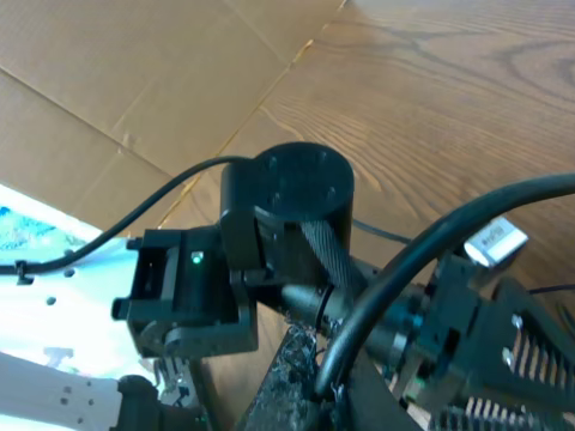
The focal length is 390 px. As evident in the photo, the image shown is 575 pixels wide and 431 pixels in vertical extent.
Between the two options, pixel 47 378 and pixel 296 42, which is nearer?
pixel 47 378

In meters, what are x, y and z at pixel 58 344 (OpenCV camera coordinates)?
(-0.130, 0.073, 0.228)

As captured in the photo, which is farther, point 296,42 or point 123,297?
point 296,42

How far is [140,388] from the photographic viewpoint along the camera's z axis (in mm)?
459

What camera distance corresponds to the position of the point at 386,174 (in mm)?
554

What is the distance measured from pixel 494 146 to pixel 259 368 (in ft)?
1.382

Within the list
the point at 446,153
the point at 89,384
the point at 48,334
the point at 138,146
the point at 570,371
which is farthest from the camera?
the point at 138,146

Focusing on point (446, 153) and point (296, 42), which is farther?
point (296, 42)

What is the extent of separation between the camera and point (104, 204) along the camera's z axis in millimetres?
922

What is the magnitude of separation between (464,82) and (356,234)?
26.7 centimetres

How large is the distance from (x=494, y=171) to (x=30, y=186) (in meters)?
0.881

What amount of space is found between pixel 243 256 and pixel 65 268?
11.0 cm

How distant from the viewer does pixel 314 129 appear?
0.737m

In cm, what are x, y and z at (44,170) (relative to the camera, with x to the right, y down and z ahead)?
(-50.6, -9.4, 84.1)

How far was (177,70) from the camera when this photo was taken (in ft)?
2.789

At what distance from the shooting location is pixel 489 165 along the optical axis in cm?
44.5

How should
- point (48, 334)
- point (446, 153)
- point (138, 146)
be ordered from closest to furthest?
point (48, 334), point (446, 153), point (138, 146)

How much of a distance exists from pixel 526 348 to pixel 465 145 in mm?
348

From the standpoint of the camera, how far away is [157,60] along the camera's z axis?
0.826 m

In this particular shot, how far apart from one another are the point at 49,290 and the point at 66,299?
1.1cm

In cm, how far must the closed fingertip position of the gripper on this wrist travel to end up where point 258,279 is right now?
12.4

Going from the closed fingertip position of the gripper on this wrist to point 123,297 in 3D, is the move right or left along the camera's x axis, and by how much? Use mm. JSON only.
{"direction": "left", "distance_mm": 99}

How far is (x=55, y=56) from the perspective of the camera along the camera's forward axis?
75.8 centimetres

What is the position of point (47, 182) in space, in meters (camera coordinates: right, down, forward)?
(-0.509, -0.070, 0.854)

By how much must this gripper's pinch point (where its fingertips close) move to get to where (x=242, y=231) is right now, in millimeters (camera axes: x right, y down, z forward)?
(-27, -26, 98)

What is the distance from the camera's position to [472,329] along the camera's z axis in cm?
18.8

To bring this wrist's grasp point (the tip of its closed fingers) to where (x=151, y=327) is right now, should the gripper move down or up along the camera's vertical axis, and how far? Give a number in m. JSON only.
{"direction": "down", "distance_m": 0.028}
